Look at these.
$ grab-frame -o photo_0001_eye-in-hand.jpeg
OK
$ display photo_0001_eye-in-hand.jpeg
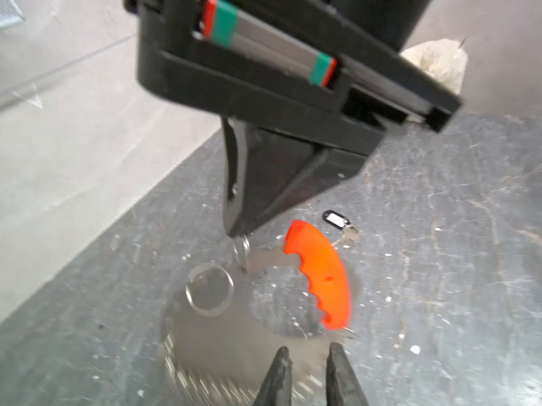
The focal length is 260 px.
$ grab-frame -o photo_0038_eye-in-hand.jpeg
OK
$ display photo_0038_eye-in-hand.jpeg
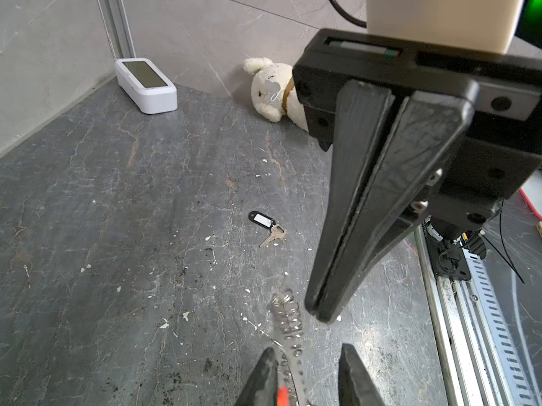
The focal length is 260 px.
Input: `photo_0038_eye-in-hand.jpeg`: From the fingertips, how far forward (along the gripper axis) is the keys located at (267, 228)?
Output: 0.319 metres
